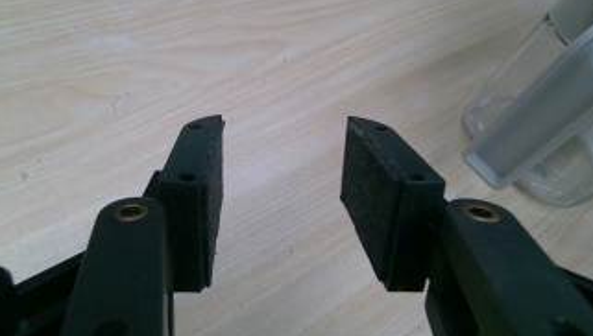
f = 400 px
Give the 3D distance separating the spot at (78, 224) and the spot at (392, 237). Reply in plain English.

Somewhere around 11.9 centimeters.

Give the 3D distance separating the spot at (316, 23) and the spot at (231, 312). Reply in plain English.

Somewhere around 18.3 centimeters.

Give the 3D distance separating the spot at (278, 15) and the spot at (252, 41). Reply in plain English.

Somewhere around 3.3 centimeters.

